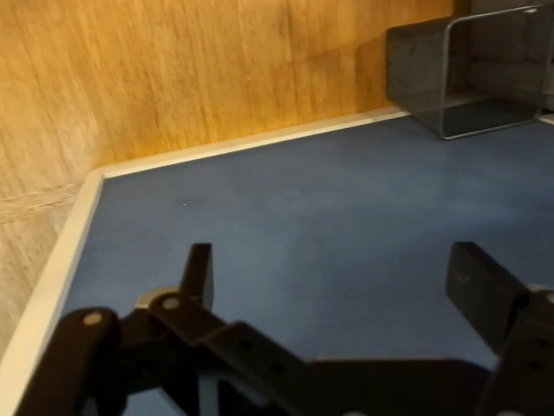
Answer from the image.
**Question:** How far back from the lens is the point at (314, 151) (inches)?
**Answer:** Around 45 inches.

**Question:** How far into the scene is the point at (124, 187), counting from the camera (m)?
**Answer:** Approximately 1.07 meters.

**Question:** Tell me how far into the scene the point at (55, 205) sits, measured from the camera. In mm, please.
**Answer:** 1184 millimeters or so.

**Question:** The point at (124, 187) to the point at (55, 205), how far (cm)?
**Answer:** Roughly 26 centimeters.

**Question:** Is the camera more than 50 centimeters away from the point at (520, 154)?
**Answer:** Yes

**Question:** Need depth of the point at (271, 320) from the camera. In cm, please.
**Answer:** That's 56 centimeters.

